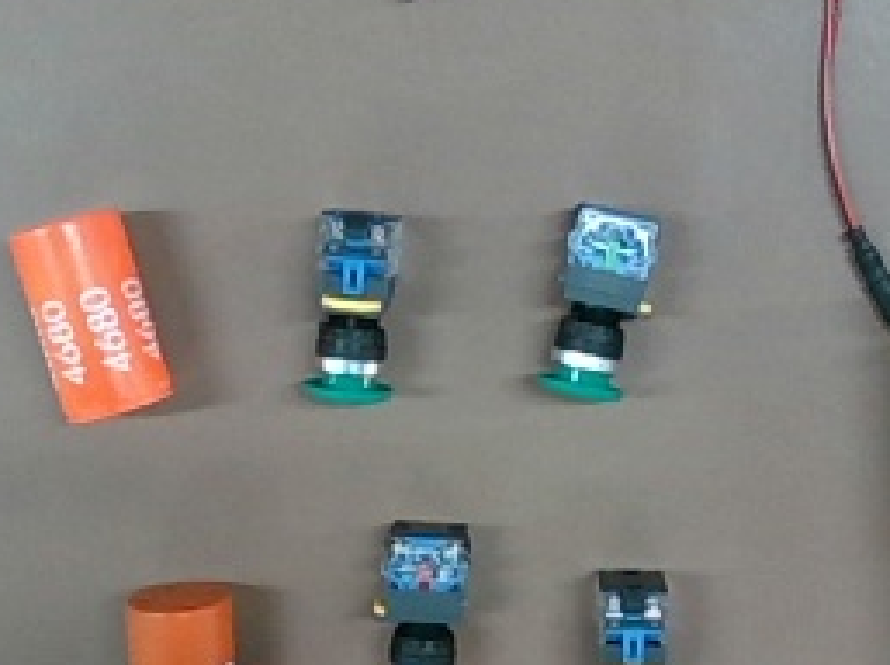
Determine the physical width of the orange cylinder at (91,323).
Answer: About 4 cm.
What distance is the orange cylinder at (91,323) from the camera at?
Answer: About 54 cm.
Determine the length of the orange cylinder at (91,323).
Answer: About 8 cm.
